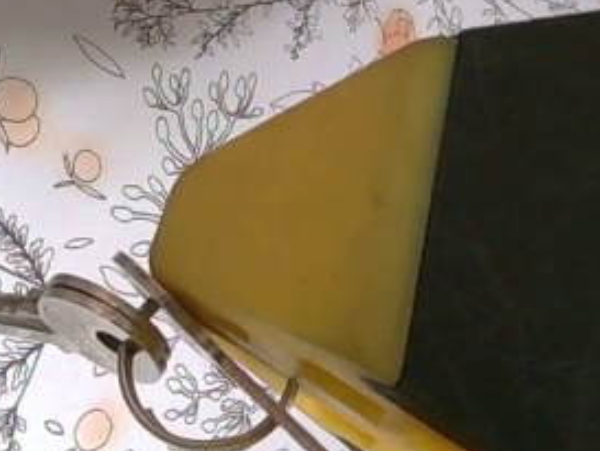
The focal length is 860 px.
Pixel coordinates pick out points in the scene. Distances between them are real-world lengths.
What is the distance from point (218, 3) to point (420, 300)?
14.5 cm

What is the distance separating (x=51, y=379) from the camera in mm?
174

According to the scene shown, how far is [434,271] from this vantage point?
77mm

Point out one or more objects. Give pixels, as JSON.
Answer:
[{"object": "edge-on key", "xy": [315, 447]}, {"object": "ring", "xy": [183, 419]}]

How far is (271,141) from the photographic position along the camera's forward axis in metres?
0.09

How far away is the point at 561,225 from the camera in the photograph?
0.252 ft

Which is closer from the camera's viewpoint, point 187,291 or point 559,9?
point 187,291

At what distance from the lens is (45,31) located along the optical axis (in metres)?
0.17

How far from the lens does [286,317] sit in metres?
0.08

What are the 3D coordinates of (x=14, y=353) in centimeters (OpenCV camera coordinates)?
(-5.5, 2.4, 16.8)

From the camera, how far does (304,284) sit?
0.08 metres

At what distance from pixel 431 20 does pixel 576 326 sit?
0.694 feet

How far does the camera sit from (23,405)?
0.17 metres

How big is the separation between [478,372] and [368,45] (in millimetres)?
185

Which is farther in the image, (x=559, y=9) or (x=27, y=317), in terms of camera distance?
(x=559, y=9)

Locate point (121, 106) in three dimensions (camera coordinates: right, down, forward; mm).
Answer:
(-38, -26, 184)

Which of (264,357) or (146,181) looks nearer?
(264,357)

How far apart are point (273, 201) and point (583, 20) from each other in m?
0.04
